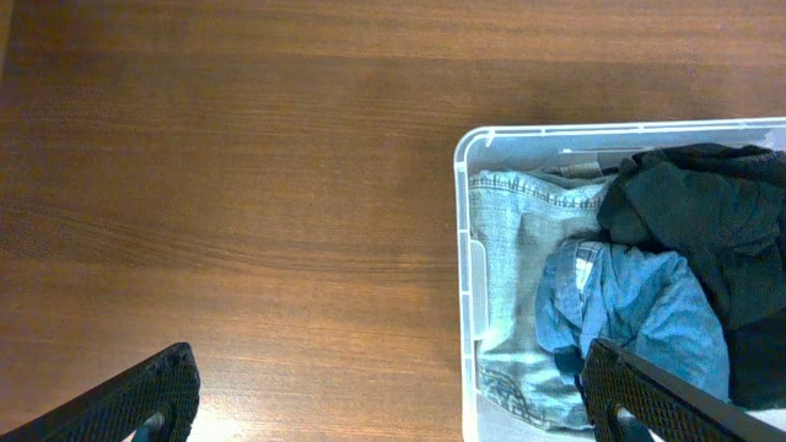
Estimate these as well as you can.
Prompt: Looking down from my wrist, is the black garment near [696, 195] off to my left? Return JSON.
Response: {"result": false}

Prompt: Lateral offset direction of the light blue cloth near [620, 294] relative to the TCP: left or right? Return JSON.
Response: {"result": "right"}

Prompt: What's the z-distance of the light blue cloth near [620, 294] from the camera, in millimeters? Return JSON.
Response: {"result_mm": 320}

